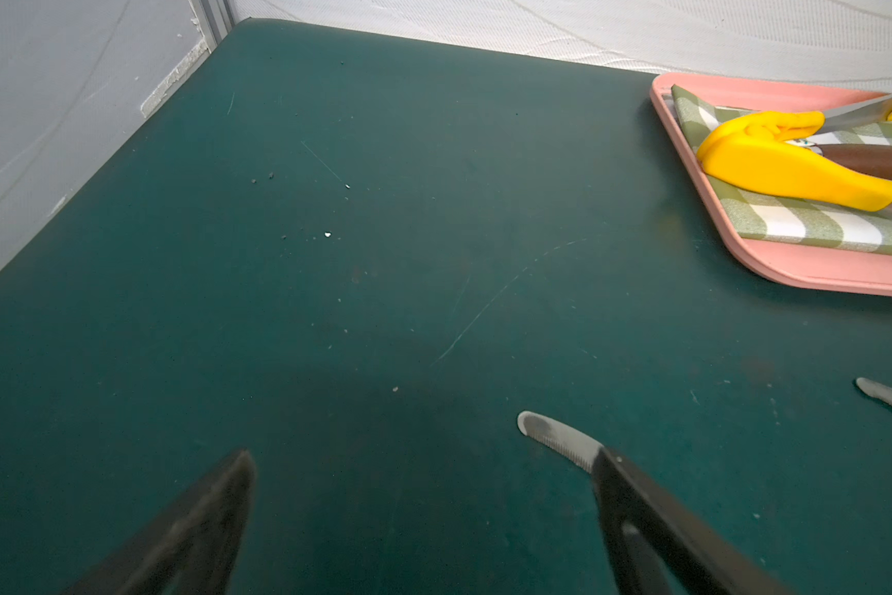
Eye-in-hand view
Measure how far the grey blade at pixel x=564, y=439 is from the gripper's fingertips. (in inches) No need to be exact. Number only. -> 3
